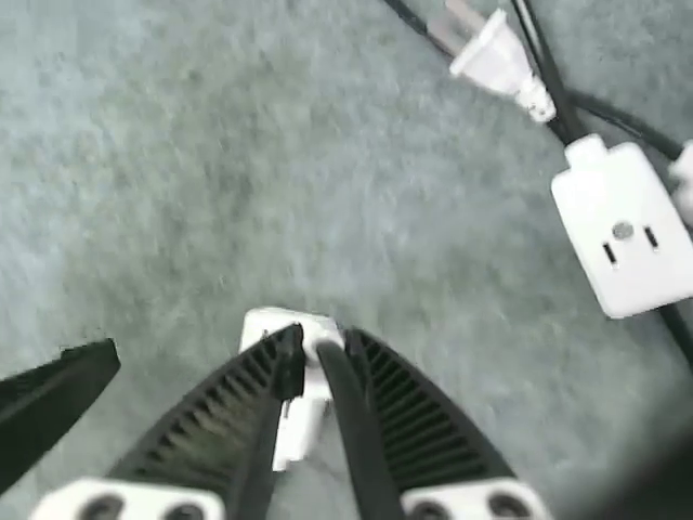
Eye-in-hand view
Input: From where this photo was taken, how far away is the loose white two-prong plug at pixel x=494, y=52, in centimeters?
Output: I'd estimate 16.5 cm.
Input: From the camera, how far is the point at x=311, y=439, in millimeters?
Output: The camera is 182 mm from the point at x=311, y=439.
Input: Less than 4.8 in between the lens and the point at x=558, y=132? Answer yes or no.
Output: No.
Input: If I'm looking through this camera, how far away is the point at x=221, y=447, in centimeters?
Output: Looks like 8.6 cm.
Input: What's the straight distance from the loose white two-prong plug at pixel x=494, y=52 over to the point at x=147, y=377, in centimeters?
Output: Estimated: 17.8 cm.
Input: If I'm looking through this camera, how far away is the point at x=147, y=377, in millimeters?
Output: 198 mm.
